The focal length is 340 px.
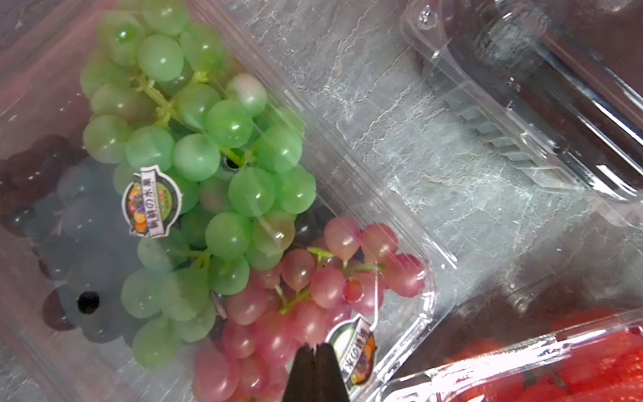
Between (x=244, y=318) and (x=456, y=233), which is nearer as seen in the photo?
(x=244, y=318)

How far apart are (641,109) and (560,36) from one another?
0.141ft

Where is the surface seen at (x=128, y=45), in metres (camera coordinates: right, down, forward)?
(-0.081, -0.062, 0.136)

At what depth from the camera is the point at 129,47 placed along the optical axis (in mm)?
137

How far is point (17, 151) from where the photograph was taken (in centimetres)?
15.0

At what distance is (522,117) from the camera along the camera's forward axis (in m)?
0.161

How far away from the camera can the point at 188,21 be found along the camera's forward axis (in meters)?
0.141

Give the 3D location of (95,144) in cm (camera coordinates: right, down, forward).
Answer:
(-8.9, -2.1, 13.1)

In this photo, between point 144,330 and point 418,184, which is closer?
point 144,330

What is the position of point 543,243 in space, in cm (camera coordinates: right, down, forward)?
(14.3, 2.5, 22.5)

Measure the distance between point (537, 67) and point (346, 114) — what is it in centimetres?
10.8

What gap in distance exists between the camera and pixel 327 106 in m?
0.220

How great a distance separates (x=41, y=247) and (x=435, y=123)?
0.221m

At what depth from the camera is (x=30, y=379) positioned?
0.684 ft

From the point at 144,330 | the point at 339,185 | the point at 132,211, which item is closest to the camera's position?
the point at 132,211

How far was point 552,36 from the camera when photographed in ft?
0.461

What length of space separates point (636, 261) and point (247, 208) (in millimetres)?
254

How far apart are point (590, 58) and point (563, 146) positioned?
37mm

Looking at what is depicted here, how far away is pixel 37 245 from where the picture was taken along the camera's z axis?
0.146 meters

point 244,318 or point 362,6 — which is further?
point 362,6

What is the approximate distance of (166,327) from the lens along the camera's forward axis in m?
0.144

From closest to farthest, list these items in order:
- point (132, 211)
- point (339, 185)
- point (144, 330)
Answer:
point (132, 211)
point (144, 330)
point (339, 185)

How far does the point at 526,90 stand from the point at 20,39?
30.1cm
